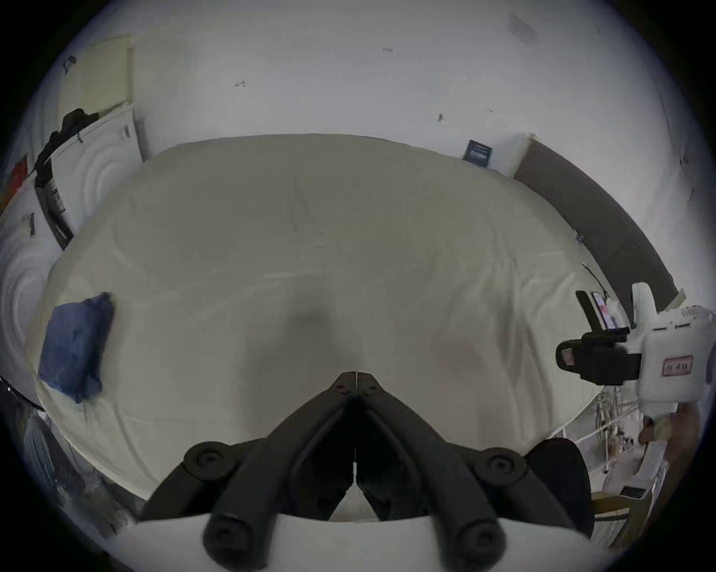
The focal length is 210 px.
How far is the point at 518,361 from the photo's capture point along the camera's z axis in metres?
0.240

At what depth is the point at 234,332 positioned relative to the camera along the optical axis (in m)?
0.208

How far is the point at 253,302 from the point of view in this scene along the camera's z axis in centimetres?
23.4

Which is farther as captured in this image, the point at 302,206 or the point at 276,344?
the point at 302,206

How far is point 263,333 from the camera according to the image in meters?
0.216

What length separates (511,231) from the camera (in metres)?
0.458

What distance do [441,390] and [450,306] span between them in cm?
11.8

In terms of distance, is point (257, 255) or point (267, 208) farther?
point (267, 208)

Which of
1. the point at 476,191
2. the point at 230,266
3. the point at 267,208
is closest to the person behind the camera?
the point at 230,266

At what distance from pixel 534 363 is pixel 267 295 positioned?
1.314ft

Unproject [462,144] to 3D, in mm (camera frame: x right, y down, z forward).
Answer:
(574, -788, 904)

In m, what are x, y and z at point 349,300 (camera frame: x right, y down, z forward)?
(-0.011, 0.017, 0.257)

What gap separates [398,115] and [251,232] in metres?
0.955

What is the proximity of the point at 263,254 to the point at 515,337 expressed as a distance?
1.302ft

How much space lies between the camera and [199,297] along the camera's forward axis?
22.1 cm

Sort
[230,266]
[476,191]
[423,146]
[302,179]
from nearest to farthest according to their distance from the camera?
[230,266] → [302,179] → [476,191] → [423,146]

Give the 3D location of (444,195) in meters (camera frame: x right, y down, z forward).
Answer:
(0.225, -0.240, 0.491)

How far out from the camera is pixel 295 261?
278 mm

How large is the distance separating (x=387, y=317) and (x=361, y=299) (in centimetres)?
4.0

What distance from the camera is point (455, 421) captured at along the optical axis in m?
0.186

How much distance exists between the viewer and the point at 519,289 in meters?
0.329

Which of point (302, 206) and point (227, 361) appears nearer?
point (227, 361)

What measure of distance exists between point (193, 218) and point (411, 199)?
0.451 metres
